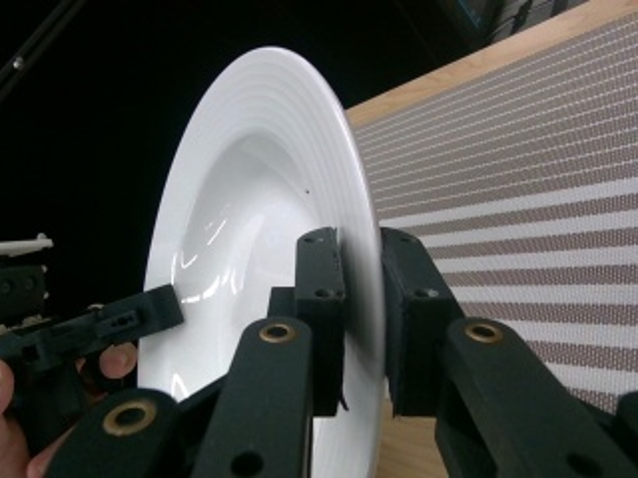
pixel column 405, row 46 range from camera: 144.5 cm
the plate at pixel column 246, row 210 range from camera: 20.1 cm
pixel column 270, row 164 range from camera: 18.0 cm
